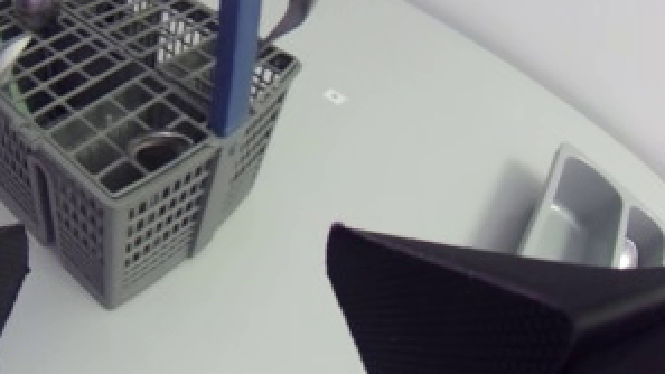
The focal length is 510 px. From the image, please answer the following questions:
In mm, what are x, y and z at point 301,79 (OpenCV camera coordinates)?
(-29, -101, 476)

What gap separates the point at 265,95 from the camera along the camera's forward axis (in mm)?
261

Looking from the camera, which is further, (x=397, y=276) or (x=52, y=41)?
(x=52, y=41)

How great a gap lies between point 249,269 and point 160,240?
0.086 metres

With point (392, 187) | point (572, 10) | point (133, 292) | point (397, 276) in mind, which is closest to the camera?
point (397, 276)

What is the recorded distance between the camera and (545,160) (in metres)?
0.522

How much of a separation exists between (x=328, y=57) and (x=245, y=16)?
0.332m

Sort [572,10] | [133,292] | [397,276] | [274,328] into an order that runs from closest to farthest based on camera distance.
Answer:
[397,276]
[133,292]
[274,328]
[572,10]

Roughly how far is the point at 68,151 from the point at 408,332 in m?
0.185

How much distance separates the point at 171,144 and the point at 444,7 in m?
0.539

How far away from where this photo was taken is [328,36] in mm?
540

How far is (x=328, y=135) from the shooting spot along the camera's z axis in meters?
0.438

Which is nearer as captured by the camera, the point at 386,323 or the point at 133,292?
the point at 386,323

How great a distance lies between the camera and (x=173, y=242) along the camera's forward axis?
0.275m

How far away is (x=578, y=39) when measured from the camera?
1.925ft

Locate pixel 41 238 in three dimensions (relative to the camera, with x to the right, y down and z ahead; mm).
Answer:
(-175, 37, 275)

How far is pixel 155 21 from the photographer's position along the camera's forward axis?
0.280 metres

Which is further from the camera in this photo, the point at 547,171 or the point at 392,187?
the point at 547,171

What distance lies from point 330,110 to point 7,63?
305 mm

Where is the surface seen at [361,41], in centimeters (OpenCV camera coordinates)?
(3.6, -15.9, 55.4)

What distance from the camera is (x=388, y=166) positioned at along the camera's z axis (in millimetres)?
437

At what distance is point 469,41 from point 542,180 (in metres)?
0.233

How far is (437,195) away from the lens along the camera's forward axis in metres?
0.434
